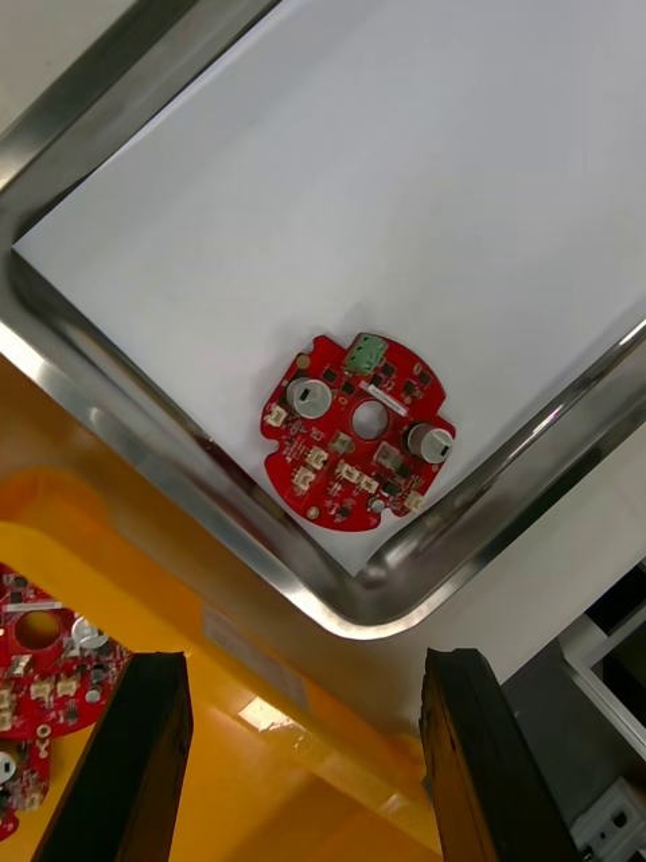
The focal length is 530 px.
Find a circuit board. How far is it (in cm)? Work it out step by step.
Location: (343, 438)
Edges: (311, 521), (400, 343)
Size in pixels = √((400 − 311)² + (521 − 343)²) = 199 px
Real size ≈ 9.1 cm
Depth = focal length × real size / size in pixels = 530 × 9.1 / 199 = 24.2 cm
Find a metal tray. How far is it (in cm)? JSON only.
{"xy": [140, 63], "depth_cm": 17.1}
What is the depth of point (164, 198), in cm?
20.7
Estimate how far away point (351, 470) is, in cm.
23.9
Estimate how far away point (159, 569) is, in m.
0.226
